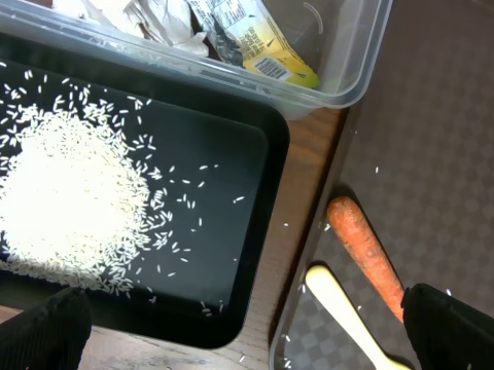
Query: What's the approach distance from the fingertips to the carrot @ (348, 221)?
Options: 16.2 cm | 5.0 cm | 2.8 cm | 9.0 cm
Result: 16.2 cm
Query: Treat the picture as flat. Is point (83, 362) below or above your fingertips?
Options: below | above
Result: below
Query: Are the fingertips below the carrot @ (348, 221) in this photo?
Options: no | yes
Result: yes
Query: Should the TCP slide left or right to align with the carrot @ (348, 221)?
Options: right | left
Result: right
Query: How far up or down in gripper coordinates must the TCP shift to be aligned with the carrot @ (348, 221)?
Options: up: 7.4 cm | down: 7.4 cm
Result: down: 7.4 cm
